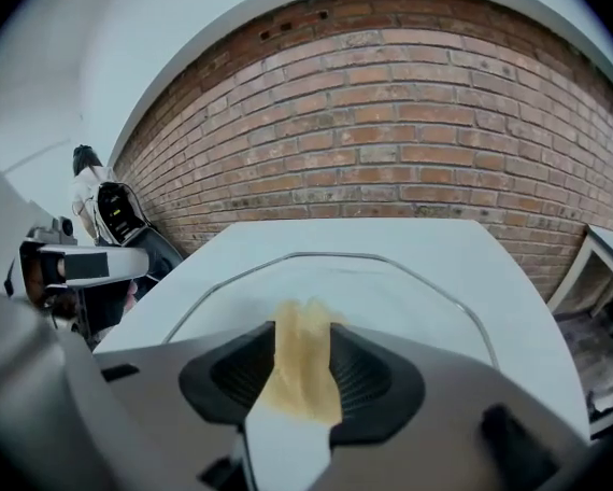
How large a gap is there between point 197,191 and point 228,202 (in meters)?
0.24

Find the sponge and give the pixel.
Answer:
(304, 367)

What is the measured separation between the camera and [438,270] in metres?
0.24

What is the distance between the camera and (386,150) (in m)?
0.42

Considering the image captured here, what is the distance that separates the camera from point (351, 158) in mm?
466

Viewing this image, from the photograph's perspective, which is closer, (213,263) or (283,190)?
(213,263)

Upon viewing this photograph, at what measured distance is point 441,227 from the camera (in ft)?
1.14

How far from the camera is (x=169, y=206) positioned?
0.93 meters

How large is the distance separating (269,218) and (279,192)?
0.443 ft

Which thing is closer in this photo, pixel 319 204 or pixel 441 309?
pixel 441 309

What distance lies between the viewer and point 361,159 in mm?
458

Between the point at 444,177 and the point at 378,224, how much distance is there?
0.28 metres

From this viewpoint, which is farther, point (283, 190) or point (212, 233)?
point (212, 233)

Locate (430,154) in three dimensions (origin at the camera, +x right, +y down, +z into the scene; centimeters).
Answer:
(37.2, -26.9, 38.0)

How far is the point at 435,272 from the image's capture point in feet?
0.79

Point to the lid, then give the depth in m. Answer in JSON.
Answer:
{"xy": [385, 282], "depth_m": 0.249}

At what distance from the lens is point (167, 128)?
592 millimetres

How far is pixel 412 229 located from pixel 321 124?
40.7 cm

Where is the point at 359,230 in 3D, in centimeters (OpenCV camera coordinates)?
(13.6, -3.7, 40.4)
